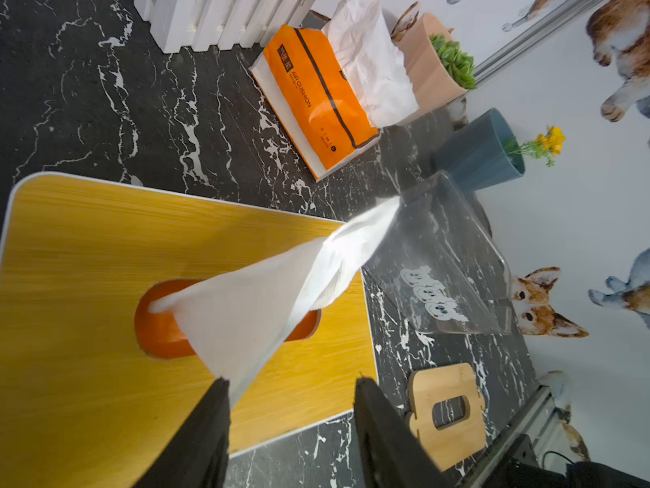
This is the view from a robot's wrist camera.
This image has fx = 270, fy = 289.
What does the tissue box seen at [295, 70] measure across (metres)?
Approximately 0.090 metres

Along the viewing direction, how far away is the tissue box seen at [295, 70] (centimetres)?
Approximately 30.7 centimetres

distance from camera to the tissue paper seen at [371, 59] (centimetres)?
Approximately 30.5 centimetres

